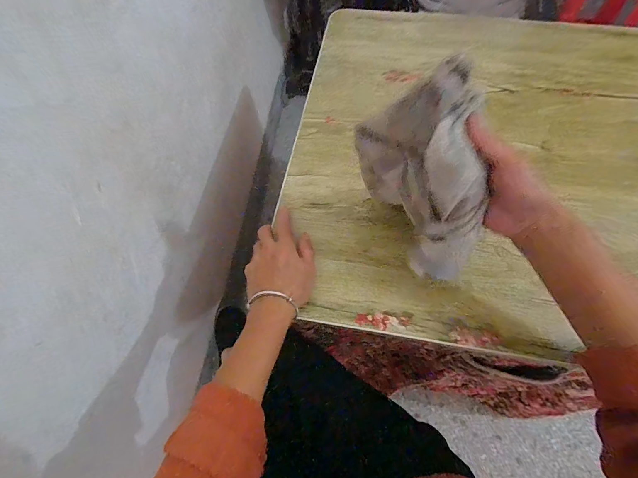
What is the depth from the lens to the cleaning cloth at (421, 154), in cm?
30.2
